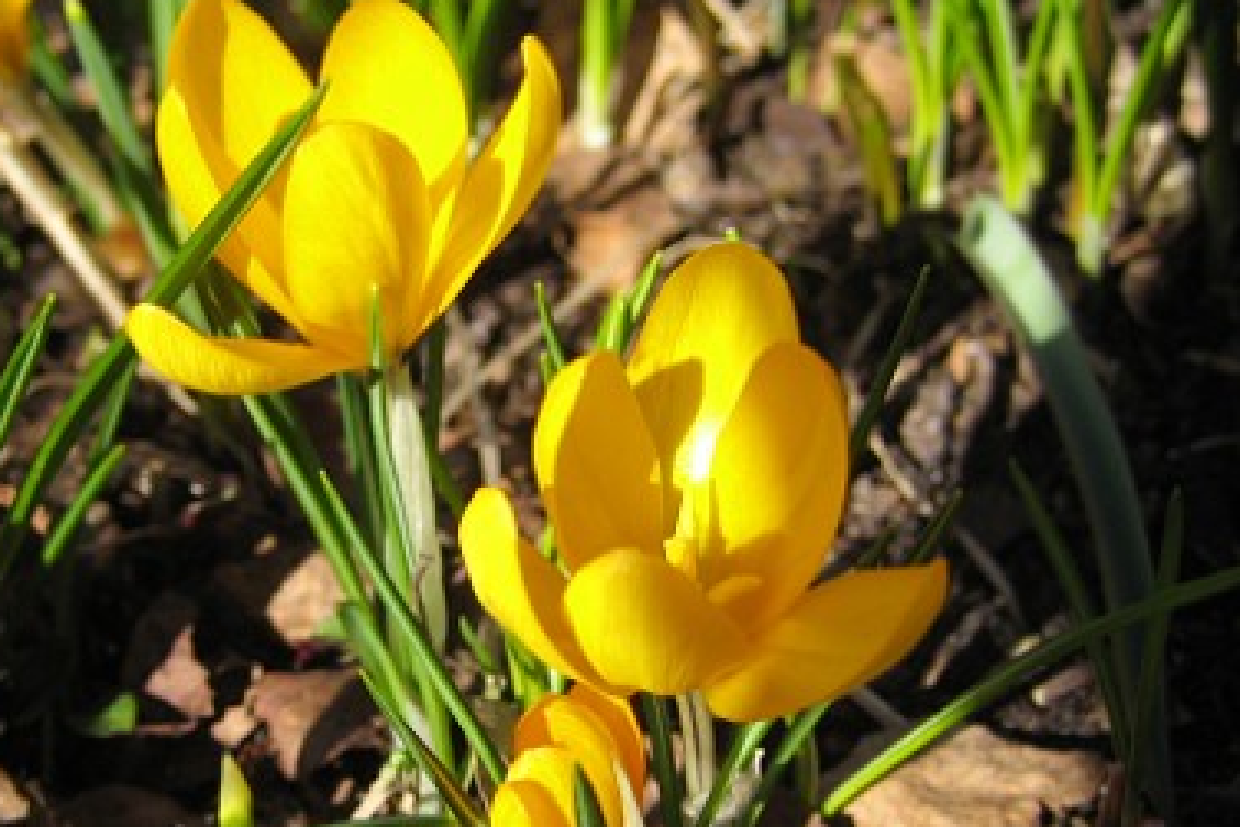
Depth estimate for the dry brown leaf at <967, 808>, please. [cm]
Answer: 35.1 cm.
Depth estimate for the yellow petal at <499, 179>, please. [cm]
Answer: 28.4 cm.
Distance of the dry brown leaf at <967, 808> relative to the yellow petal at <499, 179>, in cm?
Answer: 11.8 cm.
